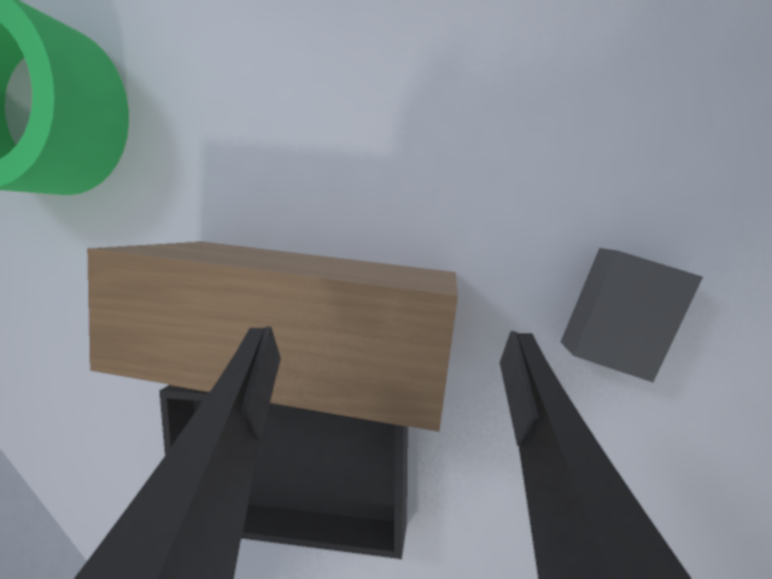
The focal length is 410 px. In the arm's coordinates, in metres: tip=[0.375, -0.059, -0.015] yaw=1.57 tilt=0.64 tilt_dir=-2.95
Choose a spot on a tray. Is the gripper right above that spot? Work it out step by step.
Tray: at (317, 478)
Where the gripper would land if it went straight down: (402, 321)
Error right in the picture ≈ -0.062 m
Error up in the picture ≈ -0.125 m
Picture right, in the arm's axes = (cos(yaw), sin(yaw)) = (cos(1.57), sin(1.57)) = (0.001, 1.000)
Picture up, in the arm's axes = (-sin(yaw), cos(yaw)) = (-1.000, 0.001)
Move = error right × picture right + error up × picture up = -0.062 × (0.001, 1.000) + (-0.125) × (-1.000, 0.001) = (0.125, -0.062) m
Target = tip + move = (0.375, -0.059) + (0.125, -0.062) = (0.500, -0.121) m
Length of the move = √(0.125² + (-0.062)²) = 0.140 m
Lined up (within 0.02 m)? 0.140 ≥ 0.02, so no
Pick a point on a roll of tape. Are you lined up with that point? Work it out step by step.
Roll of tape: at (63, 106)
Where the gripper would land if it went straight down: (402, 321)
Error right in the picture ≈ -0.180 m
Error up in the picture ≈ 0.094 m
Picture right, in the arm's axes = (cos(yaw), sin(yaw)) = (cos(1.57), sin(1.57)) = (0.001, 1.000)
Picture up, in the arm's axes = (-sin(yaw), cos(yaw)) = (-1.000, 0.001)
Move = error right × picture right + error up × picture up = -0.180 × (0.001, 1.000) + 0.094 × (-1.000, 0.001) = (-0.094, -0.180) m
Target = tip + move = (0.375, -0.059) + (-0.094, -0.180) = (0.281, -0.239) m
Length of the move = √((-0.094)² + (-0.180)²) = 0.203 m
Lined up (within 0.02 m)? 0.203 ≥ 0.02, so no
